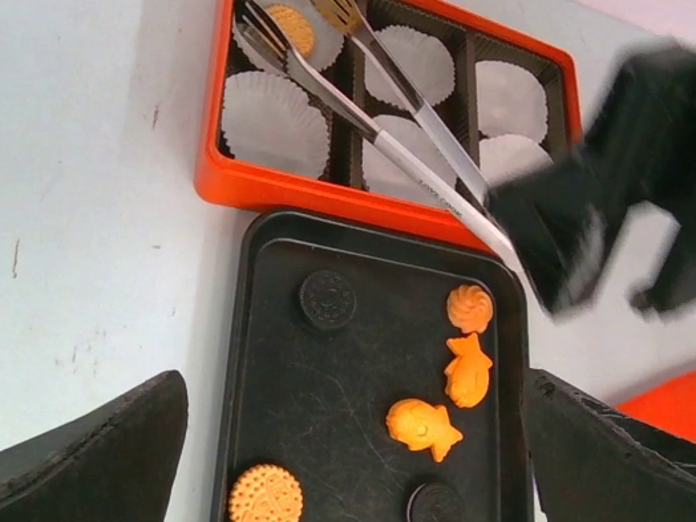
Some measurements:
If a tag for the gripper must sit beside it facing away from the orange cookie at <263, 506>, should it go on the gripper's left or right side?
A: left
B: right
B
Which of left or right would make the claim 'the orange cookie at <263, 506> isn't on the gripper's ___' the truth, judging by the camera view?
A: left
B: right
B
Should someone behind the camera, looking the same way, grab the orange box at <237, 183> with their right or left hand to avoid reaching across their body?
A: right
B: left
B
